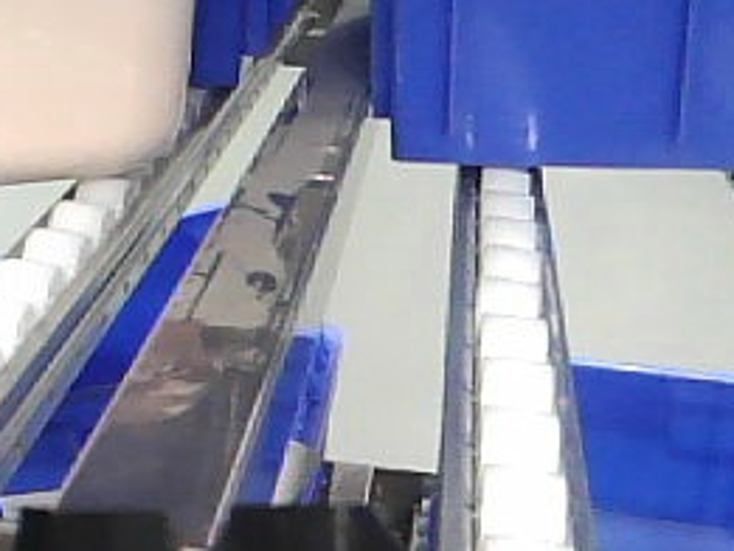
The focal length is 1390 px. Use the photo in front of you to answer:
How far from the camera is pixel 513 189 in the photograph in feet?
2.073

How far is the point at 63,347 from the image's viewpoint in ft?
1.530

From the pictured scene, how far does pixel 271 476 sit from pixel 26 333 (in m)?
0.146

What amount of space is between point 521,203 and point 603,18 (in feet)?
0.301

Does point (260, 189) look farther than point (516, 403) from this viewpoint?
Yes

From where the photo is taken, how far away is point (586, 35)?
0.632 metres

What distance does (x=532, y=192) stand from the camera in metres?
0.627

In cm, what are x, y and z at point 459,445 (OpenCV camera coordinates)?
(2.6, 4.8, 40.8)

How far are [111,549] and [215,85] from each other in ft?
2.182

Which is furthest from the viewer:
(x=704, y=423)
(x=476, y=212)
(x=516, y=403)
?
(x=704, y=423)

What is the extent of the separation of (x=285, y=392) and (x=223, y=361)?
19 mm

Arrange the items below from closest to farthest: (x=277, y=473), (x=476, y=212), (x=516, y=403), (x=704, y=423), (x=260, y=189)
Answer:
(x=277, y=473), (x=516, y=403), (x=260, y=189), (x=476, y=212), (x=704, y=423)

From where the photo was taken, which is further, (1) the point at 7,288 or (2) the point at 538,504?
(1) the point at 7,288

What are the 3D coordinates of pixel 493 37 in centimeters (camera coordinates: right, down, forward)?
(5.6, -10.7, 63.5)

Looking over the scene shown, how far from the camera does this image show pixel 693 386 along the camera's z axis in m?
1.398

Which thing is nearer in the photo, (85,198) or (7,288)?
(7,288)

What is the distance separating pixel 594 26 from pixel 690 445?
869 millimetres

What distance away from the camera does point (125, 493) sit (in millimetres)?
306

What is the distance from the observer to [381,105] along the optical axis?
2.174 ft

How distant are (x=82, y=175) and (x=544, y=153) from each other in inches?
8.54

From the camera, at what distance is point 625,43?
0.633 m

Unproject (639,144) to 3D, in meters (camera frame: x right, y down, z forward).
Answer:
(0.121, -0.060, 0.652)

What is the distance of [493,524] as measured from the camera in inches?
13.97
